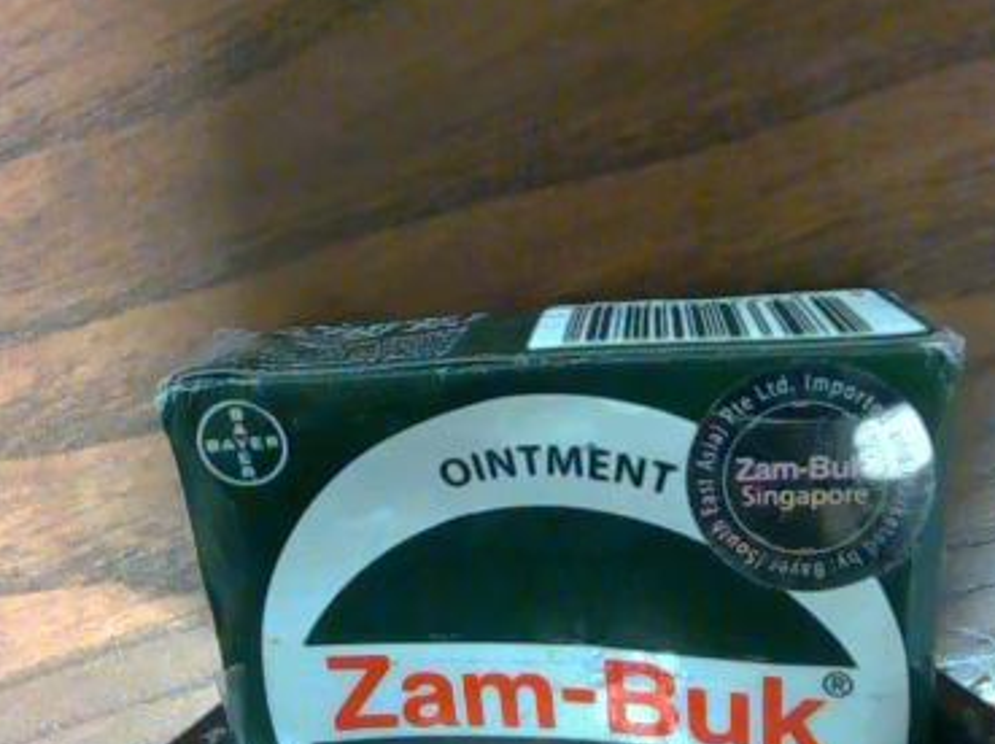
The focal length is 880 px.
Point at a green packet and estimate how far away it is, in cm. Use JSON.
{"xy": [567, 518], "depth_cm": 7.1}
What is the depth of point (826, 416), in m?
0.068
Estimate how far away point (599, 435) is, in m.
0.069
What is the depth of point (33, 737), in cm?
11.7
